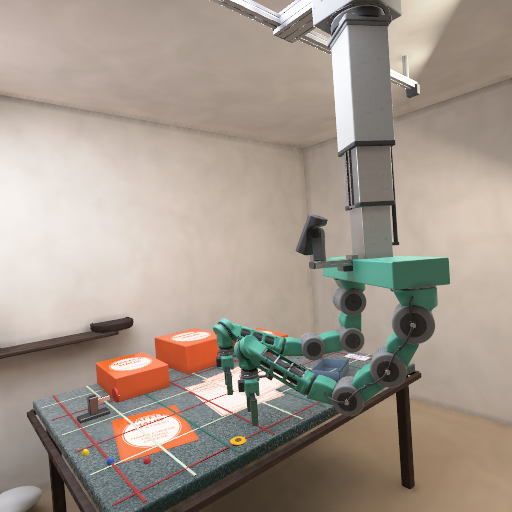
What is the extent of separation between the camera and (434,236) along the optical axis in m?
3.167

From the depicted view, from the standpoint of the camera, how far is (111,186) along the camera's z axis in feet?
9.227

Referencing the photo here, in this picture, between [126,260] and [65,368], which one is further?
[126,260]

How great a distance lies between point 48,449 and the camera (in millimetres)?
1620

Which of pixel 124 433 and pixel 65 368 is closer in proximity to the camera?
pixel 124 433

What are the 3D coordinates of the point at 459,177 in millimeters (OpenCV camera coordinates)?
(1648, -636, 2984)

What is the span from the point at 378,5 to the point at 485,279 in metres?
2.388

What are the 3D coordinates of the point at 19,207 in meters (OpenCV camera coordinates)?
(-1.554, -0.319, 2.422)

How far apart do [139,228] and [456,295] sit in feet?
8.721

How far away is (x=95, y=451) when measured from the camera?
1.466 metres

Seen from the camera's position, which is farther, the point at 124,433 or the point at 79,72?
the point at 79,72

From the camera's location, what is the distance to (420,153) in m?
3.209

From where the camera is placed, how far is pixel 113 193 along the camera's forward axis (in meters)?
2.821

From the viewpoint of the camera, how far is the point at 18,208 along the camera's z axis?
95.21 inches

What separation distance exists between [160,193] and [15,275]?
1.211 meters

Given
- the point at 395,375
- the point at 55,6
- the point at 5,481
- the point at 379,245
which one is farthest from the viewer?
the point at 5,481

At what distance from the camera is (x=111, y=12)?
1.652 meters

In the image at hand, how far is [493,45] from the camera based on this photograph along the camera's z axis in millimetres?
2187

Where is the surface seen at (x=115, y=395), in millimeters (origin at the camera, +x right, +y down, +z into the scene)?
(-703, 698, 1843)

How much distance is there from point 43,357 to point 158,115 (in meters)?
1.963

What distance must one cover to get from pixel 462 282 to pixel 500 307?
12.62 inches

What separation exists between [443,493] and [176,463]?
1.714 meters

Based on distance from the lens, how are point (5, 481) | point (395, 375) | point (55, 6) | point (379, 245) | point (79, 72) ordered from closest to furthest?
point (395, 375) → point (379, 245) → point (55, 6) → point (79, 72) → point (5, 481)
